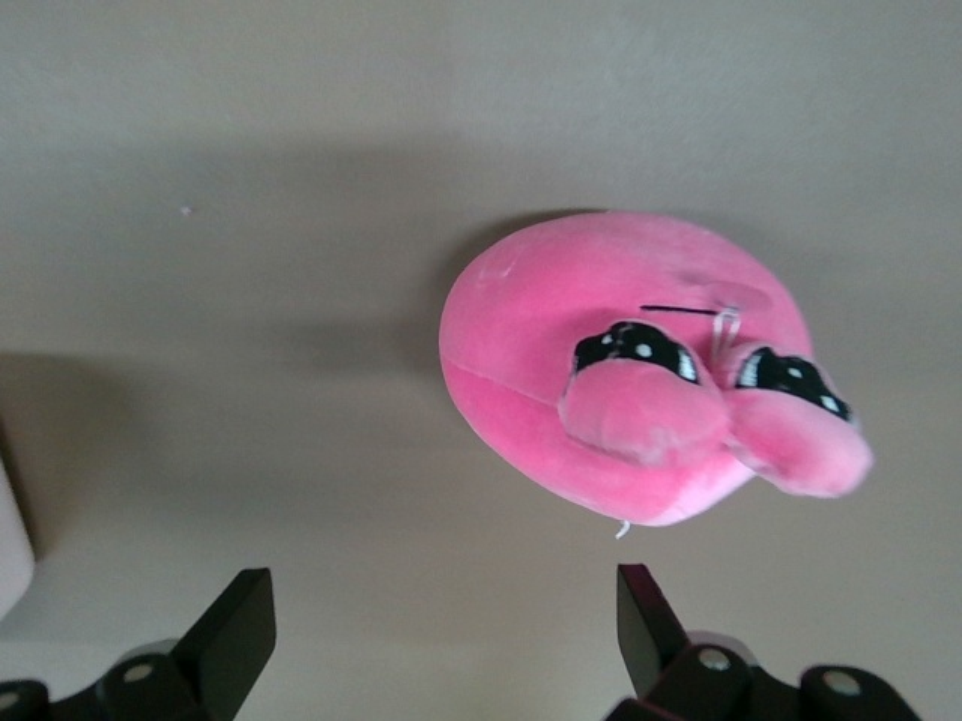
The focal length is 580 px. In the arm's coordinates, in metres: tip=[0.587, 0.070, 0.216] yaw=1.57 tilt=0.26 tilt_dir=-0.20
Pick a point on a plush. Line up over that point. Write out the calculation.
Plush: pixel (626, 353)
Going straight down, the gripper lands at: (472, 395)
Offset right in the picture: about 0.057 m
Offset up in the picture: about 0.045 m
Picture right, in the arm's axes = (cos(yaw), sin(yaw)) = (cos(1.57), sin(1.57)) = (0.001, 1.000)
Picture up, in the arm's axes = (-sin(yaw), cos(yaw)) = (-1.000, 0.001)
Move = offset right * picture right + offset up * picture up = 0.057 * (0.001, 1.000) + 0.045 * (-1.000, 0.001) = (-0.045, 0.057) m
Target = tip + move = (0.587, 0.070) + (-0.045, 0.057) = (0.542, 0.127) m
Distance to move = sqrt((-0.045)^2 + 0.057^2) = 0.073 m
Already lined up (within 0.02 m)? 0.073 >= 0.02, so no
